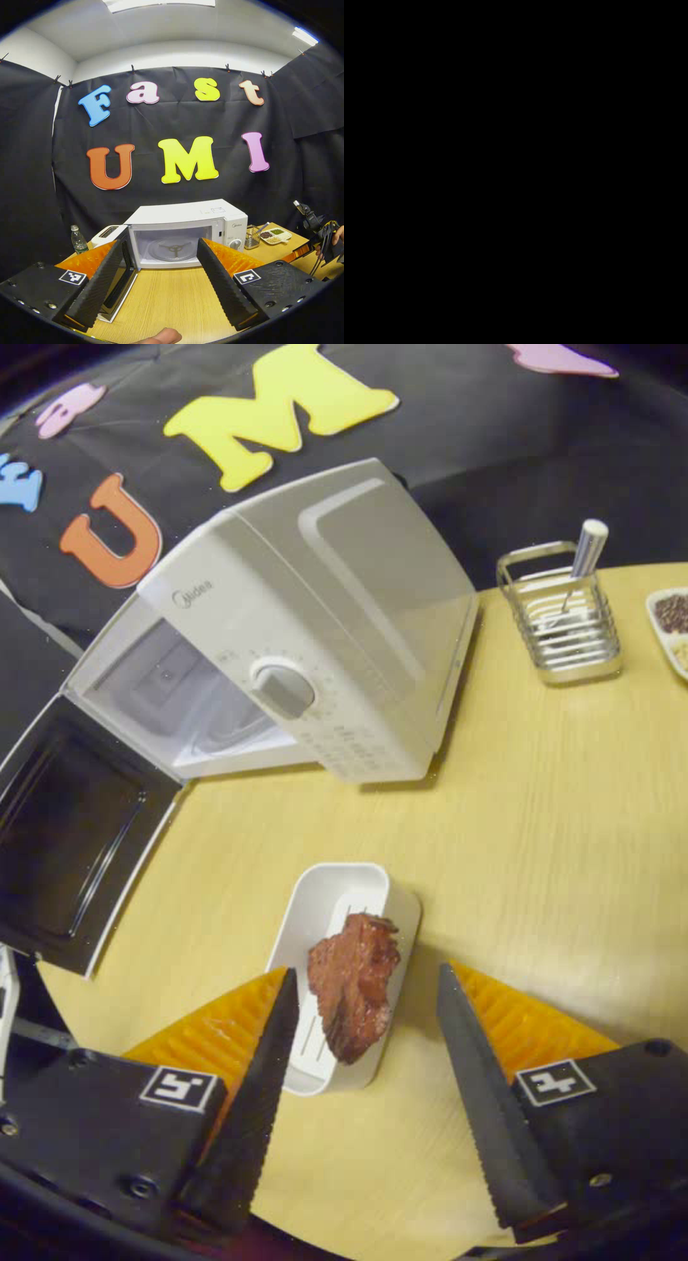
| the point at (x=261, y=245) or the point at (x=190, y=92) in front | the point at (x=261, y=245) |
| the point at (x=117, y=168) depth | 860 mm |
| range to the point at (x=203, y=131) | 894 mm |
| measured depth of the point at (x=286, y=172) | 835 mm |
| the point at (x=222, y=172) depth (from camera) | 862 mm |
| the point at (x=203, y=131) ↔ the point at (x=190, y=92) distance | 339 mm |
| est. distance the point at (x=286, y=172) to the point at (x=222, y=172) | 499 mm |
